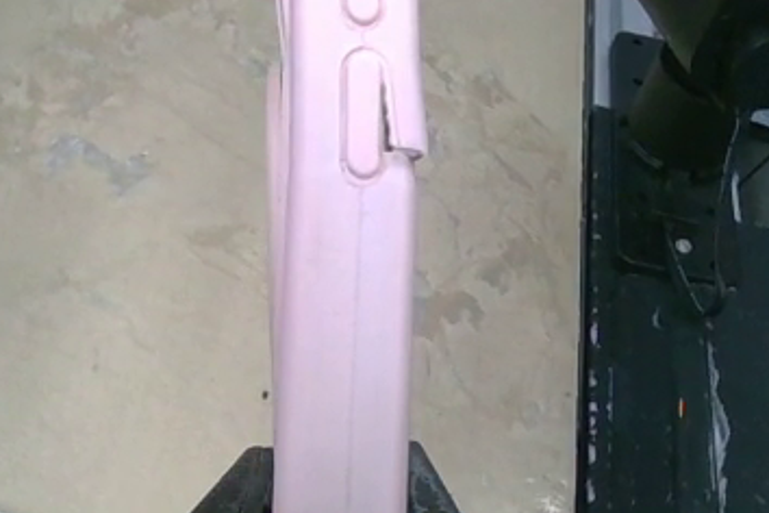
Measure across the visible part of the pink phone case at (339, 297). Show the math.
Actual span ≈ 1.2 cm
Endpoints: (272, 297), (409, 298)
Apparent span = √((409 - 272)² + (298 - 297)²) = 137 px
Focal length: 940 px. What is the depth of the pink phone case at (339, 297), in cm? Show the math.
Depth = focal length · actual span / apparent span = 940 · 1.2 / 137 = 8.2 cm
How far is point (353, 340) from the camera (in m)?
0.081
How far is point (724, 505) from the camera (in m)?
0.423
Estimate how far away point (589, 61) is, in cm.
60.9
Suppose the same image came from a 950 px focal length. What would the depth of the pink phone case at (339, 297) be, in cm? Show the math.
Depth = focal length · actual span / apparent span = 950 · 1.2 / 137 = 8.3 cm
